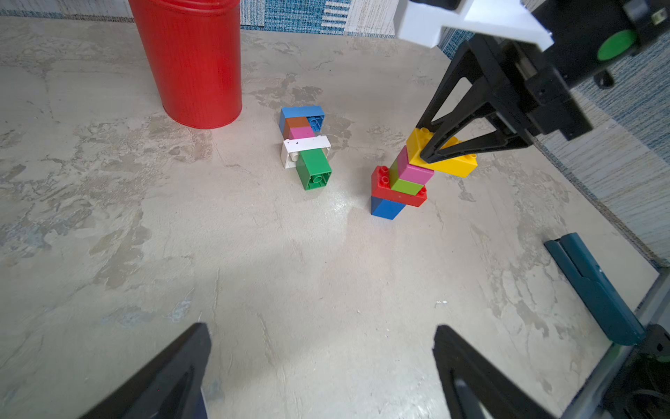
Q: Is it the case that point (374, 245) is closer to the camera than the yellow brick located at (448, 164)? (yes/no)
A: no
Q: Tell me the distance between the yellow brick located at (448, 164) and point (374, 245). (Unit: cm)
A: about 12.3 centimeters
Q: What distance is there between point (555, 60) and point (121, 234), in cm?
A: about 37.7 centimeters
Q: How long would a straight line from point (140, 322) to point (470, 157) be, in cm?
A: about 33.5 centimeters
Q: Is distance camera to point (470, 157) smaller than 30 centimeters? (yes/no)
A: yes
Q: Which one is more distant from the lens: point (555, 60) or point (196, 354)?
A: point (555, 60)
